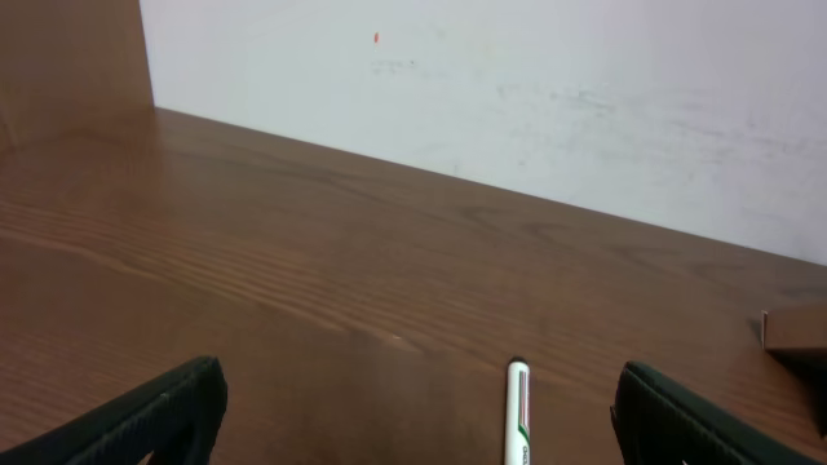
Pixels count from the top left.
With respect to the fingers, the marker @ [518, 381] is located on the right.
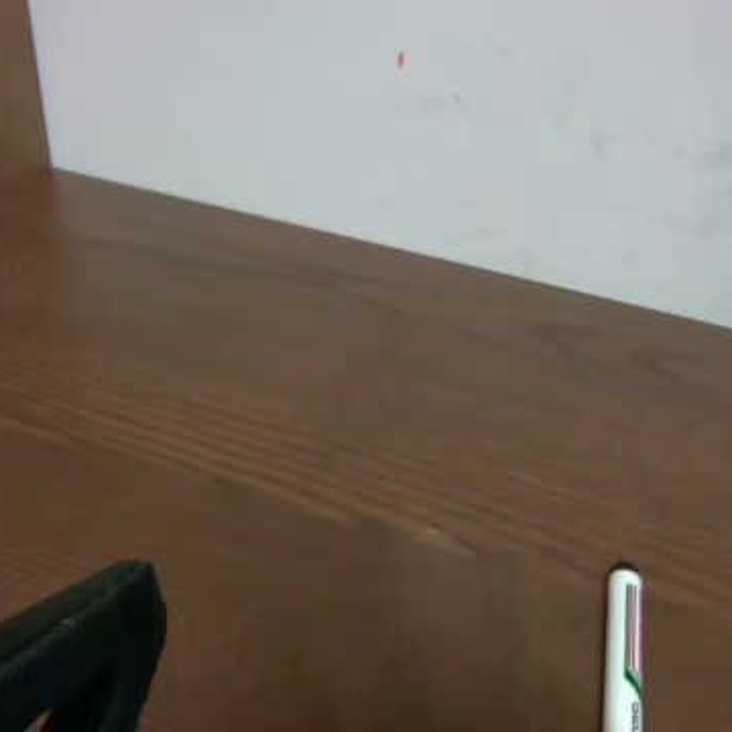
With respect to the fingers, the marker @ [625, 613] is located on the right.
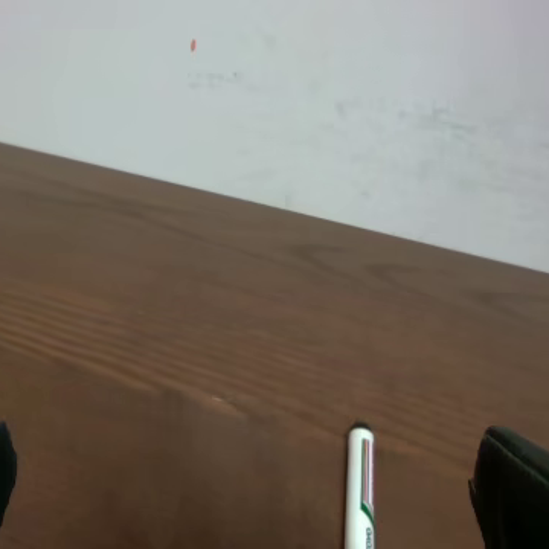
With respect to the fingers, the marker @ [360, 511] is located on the right.
